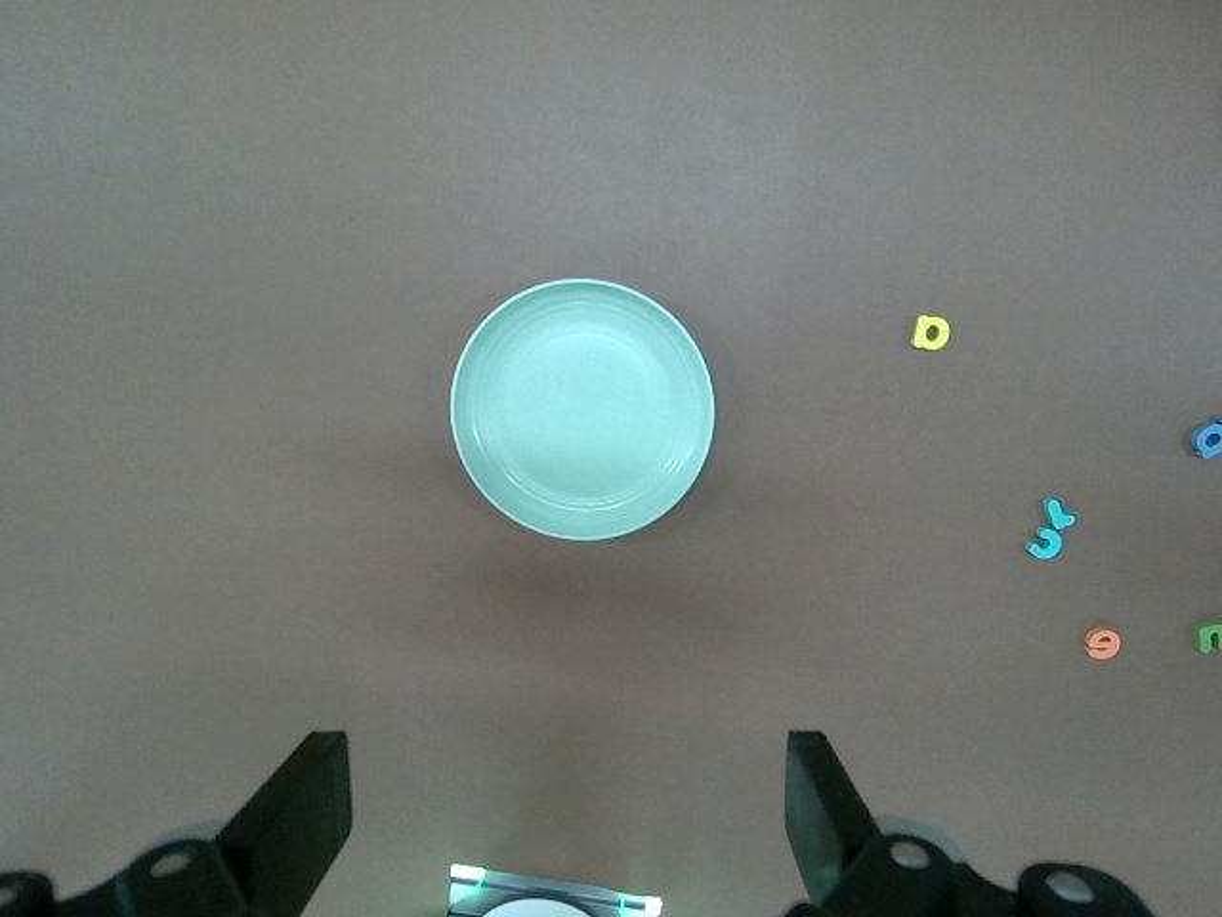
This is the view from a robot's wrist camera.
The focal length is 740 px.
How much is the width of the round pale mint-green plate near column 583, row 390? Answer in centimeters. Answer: about 19.7 cm
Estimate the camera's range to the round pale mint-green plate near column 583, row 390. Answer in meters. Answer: about 0.568 m
